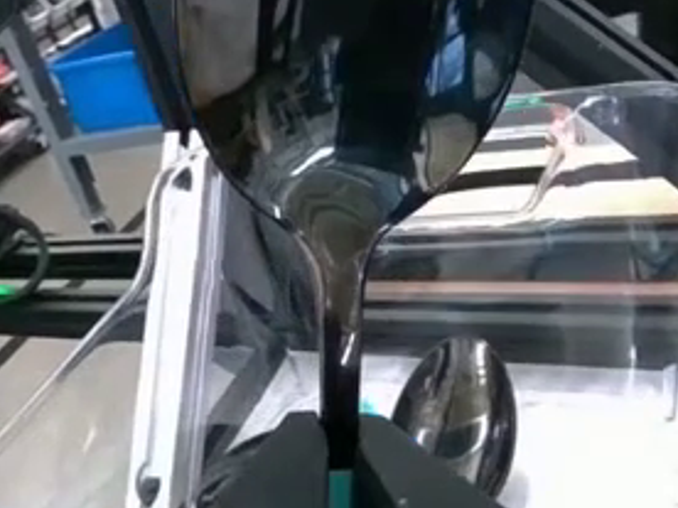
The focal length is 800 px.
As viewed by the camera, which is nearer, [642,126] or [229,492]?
[229,492]

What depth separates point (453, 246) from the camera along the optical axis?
13.24 inches

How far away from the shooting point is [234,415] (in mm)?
313

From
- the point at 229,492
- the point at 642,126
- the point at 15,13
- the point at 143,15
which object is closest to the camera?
the point at 229,492

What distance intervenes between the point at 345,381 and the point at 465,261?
230 mm

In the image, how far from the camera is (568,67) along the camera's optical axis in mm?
244

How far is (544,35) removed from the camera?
242mm

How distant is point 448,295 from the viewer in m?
0.33

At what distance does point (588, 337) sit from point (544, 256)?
3.5 cm

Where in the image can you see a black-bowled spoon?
(354, 38)

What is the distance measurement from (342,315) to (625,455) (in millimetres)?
181

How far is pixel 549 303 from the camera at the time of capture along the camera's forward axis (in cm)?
30.5

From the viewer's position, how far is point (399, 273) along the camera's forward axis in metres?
0.34

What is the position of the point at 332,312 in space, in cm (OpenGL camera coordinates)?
(-0.1, -0.8, -10.6)

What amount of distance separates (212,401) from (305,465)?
0.23 meters

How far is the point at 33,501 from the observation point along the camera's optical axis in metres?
0.31

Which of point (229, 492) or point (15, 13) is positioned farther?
point (15, 13)

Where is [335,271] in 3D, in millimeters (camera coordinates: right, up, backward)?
(-1, -2, -106)
